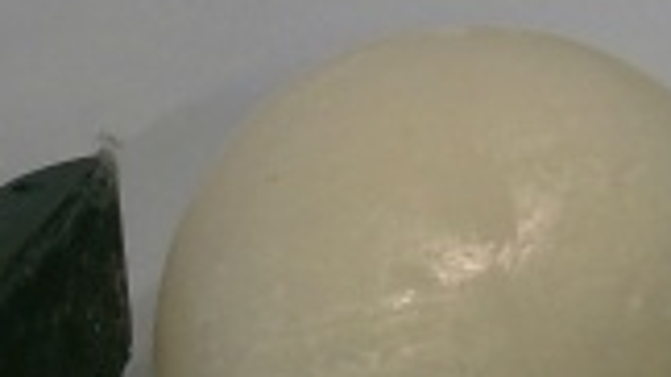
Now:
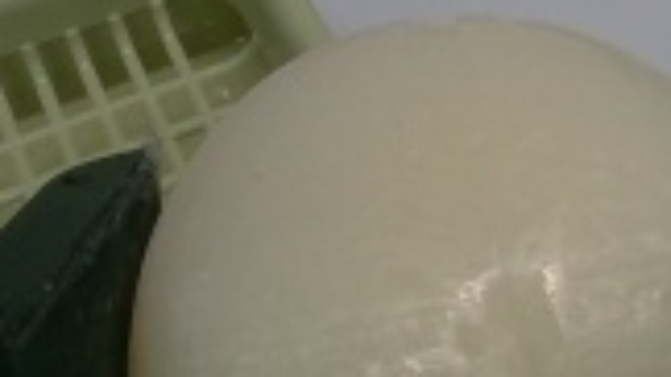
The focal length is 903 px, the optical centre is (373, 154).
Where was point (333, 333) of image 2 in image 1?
moved
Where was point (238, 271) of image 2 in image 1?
moved
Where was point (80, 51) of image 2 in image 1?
out of view
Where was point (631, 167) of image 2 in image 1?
moved
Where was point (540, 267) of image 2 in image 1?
moved
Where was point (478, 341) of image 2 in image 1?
moved
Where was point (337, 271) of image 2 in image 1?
moved
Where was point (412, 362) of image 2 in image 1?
moved
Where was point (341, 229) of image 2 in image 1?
moved
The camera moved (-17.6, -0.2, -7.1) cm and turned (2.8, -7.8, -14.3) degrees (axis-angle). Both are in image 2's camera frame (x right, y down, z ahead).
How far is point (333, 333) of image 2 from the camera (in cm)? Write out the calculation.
In image 1: it moved, so can't triangulate
Depth by eye ≈ 7.2 cm
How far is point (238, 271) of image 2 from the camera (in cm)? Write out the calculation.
In image 1: it moved, so can't triangulate
Depth by eye ≈ 7.6 cm
